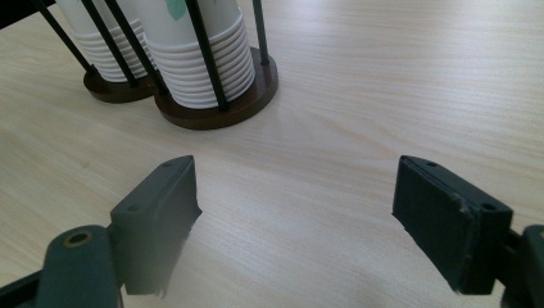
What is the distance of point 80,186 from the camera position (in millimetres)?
196

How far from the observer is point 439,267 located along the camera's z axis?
7.7cm

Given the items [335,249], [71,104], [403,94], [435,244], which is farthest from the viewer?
[71,104]

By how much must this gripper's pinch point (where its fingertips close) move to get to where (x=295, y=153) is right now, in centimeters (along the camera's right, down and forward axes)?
(0.8, -0.7, 7.7)

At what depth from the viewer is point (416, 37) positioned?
0.259 metres

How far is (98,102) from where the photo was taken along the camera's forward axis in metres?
0.263

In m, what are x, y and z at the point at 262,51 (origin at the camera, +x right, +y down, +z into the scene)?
(-0.008, -0.086, 0.236)

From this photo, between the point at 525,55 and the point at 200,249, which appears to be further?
the point at 525,55

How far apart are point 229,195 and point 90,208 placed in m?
0.094

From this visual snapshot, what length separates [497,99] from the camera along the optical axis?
19.5 cm

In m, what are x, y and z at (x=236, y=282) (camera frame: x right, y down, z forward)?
(-0.018, 0.065, 0.140)

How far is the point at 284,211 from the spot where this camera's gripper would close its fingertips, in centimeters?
5.7

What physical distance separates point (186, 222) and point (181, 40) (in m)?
0.129

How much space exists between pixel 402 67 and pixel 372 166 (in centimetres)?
11.0

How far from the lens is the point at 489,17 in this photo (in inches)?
10.44

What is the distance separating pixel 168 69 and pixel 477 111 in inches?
8.51

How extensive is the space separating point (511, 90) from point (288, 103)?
16.1 cm

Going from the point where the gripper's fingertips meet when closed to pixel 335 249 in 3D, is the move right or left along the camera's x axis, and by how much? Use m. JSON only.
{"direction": "right", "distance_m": 0.024}

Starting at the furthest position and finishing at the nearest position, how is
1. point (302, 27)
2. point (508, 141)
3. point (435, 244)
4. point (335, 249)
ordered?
point (302, 27) → point (508, 141) → point (335, 249) → point (435, 244)

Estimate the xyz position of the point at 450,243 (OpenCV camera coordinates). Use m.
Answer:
(0.046, 0.023, 0.071)

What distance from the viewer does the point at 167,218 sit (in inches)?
2.92

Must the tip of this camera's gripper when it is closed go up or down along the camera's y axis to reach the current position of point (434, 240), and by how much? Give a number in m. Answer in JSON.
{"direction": "down", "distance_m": 0.018}

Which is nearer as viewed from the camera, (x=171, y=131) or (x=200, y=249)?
(x=200, y=249)

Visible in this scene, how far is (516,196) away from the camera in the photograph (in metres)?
0.149

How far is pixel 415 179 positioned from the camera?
8.5 centimetres
